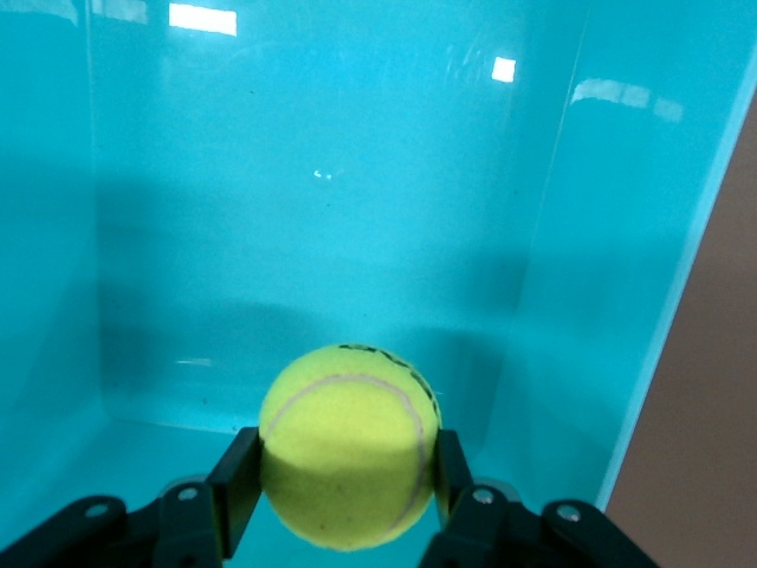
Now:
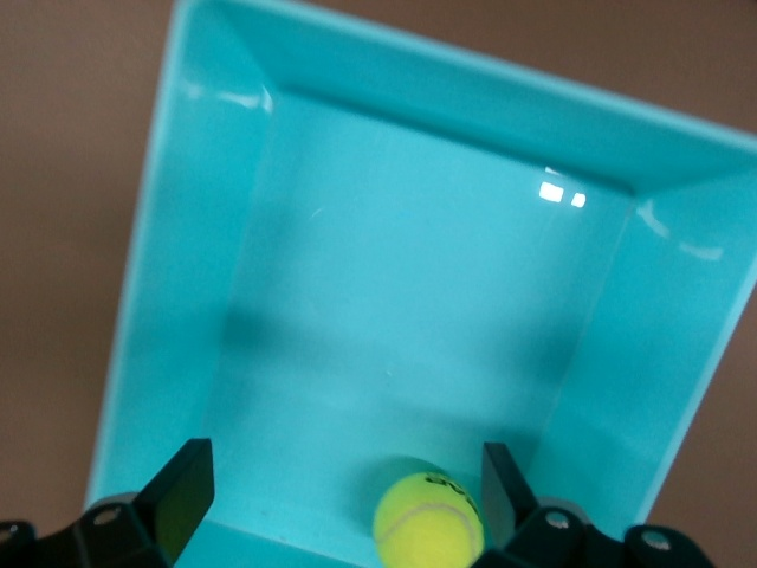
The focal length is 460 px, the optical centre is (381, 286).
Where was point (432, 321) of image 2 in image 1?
[395, 130]
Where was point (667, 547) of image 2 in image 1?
on the gripper
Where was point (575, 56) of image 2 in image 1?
out of view
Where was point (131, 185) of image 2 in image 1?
out of view
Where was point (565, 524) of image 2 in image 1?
on the gripper
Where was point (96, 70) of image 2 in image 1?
out of view
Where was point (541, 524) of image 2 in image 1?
on the gripper
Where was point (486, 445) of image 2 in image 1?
on the gripper
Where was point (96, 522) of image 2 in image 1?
on the gripper
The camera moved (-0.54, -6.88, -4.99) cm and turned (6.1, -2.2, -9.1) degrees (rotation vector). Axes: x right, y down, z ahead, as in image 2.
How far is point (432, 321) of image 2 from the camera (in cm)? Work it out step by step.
Match in image 1: (395, 130)
Lens distortion: small
Without the rotation = (395, 130) rotated by (-6.1, 2.2, 9.1) degrees = (432, 188)
Parallax in y = 188 - 321 = -133 px
Pixels from centre = 188 - 286 = -98 px
Depth = (focal length · move down - pixels from centre · move ahead) / parallax = (460 · (-6.88) - (-98) · (-4.99)) / (-133) = (-3164.8 - 489.02) / (-133) = -3653.82 / (-133) = 27.5 cm
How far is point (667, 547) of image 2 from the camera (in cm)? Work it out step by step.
Match in image 1: it moves with the camera, so can't triangulate
Estimated depth ≈ 9.3 cm
